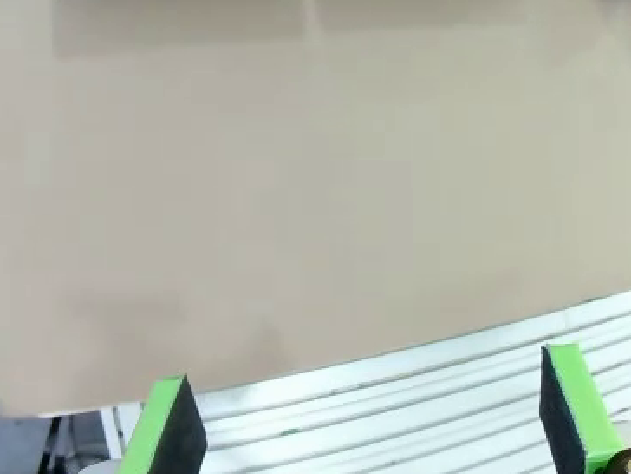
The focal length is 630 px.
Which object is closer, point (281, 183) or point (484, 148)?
point (281, 183)

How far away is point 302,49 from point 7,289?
31.8 cm

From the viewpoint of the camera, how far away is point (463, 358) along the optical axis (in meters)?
0.681

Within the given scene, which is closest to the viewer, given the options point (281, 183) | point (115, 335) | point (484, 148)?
point (115, 335)

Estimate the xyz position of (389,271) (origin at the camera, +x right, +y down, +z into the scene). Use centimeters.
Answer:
(6.2, 2.9, 52.6)

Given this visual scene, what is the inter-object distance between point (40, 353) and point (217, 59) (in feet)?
0.922

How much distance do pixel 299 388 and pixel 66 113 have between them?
0.355m

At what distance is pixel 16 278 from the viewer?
1.524 feet

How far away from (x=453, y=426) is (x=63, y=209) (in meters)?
0.465

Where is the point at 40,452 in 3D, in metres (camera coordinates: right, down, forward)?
(-0.612, 0.480, 1.257)

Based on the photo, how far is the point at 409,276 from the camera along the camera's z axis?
1.737ft

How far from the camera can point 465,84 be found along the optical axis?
559 millimetres

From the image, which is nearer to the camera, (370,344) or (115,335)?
(115,335)

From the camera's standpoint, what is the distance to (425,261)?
0.534 metres

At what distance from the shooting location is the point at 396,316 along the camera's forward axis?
52.4 cm

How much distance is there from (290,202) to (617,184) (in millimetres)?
333

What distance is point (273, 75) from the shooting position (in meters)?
0.522

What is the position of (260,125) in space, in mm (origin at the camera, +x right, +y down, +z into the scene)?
(-46, -92, 516)

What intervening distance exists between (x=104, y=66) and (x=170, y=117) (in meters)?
0.072

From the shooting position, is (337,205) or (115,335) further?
(337,205)

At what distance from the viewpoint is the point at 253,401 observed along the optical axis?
634mm

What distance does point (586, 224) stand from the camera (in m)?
0.571

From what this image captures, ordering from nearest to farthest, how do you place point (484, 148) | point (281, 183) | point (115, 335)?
point (115, 335) < point (281, 183) < point (484, 148)
